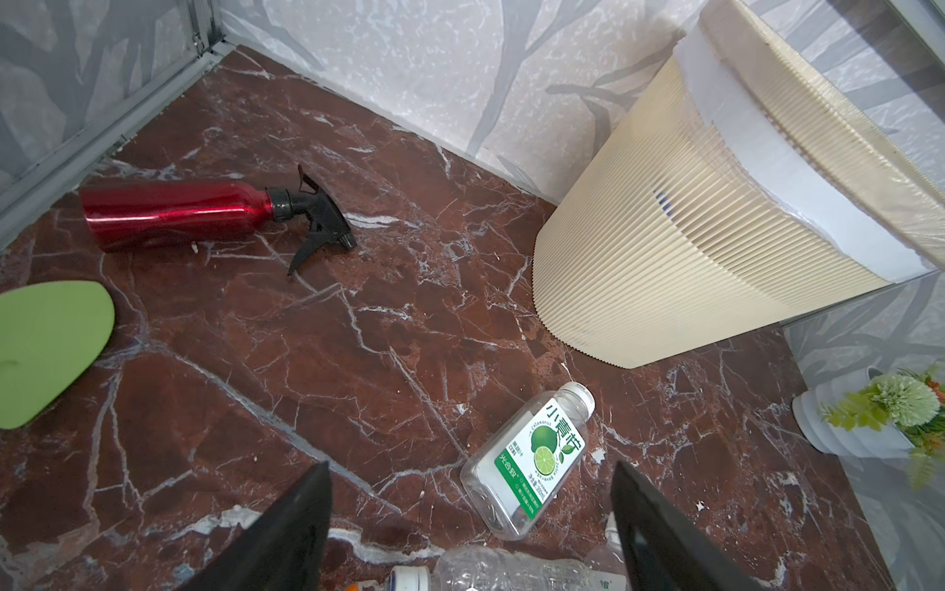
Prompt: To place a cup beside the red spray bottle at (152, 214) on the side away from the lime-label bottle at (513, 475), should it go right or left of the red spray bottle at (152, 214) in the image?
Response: left

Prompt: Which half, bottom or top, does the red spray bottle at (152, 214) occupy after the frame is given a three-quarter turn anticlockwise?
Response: top

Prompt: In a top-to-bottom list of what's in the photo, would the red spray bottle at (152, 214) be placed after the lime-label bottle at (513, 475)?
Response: no

